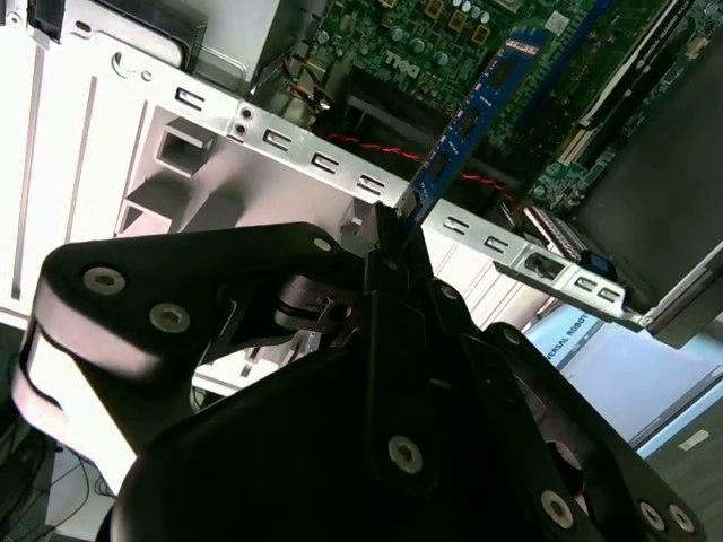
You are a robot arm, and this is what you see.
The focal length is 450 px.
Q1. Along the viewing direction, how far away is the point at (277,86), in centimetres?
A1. 24.7 centimetres

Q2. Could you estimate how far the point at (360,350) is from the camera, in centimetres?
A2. 8.8 centimetres

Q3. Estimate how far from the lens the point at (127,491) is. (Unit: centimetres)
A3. 5.3 centimetres

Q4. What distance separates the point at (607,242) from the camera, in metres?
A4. 0.326 metres

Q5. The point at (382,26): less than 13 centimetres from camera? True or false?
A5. false

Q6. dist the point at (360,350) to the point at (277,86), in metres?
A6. 0.203 metres

